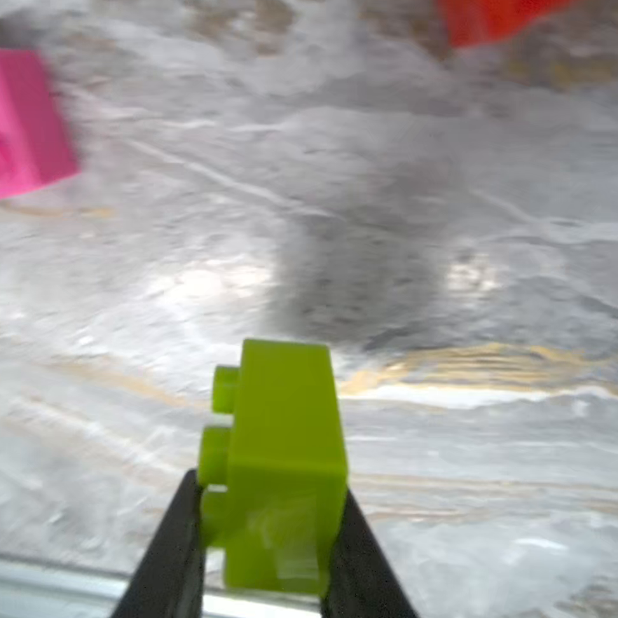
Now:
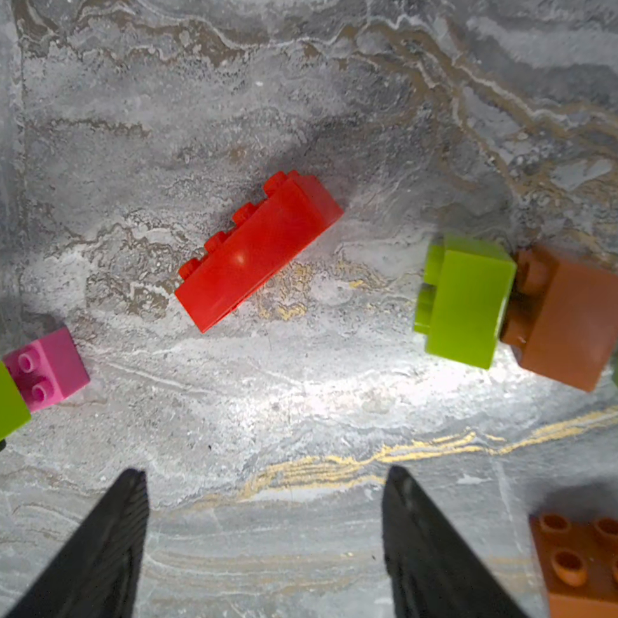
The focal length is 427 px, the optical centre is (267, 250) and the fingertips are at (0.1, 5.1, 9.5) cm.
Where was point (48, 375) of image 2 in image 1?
[4, 133]
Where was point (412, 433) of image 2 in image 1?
out of view
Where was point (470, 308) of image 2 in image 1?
out of view
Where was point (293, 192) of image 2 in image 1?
out of view
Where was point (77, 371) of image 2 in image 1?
[56, 148]
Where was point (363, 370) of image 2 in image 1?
out of view
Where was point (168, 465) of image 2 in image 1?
[215, 331]
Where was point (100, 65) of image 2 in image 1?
out of view
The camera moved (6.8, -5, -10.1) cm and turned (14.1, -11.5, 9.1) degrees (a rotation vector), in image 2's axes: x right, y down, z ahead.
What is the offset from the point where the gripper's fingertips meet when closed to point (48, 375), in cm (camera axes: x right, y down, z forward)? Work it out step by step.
Match in image 1: (4, 133)
Lens distortion: small, but non-square pixels can throw off triangulation
Estimated depth: about 21.7 cm
Right of the camera: about -11.2 cm
Down from the camera: about 5.9 cm
From the fingertips = (right, down, depth) - fingertips = (-11.2, 5.9, 21.7) - (0.1, 5.1, 9.5) = (-11.3, 0.8, 12.2) cm
Between the fingers? no
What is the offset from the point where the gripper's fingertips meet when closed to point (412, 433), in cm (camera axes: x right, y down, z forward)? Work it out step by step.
Match in image 1: out of view, so can't triangulate
Estimated depth: about 17.4 cm
Right of the camera: about 5.9 cm
Down from the camera: about 7.0 cm
From the fingertips = (right, down, depth) - fingertips = (5.9, 7.0, 17.4) - (0.1, 5.1, 9.5) = (5.8, 1.9, 7.9) cm
Between the fingers? no
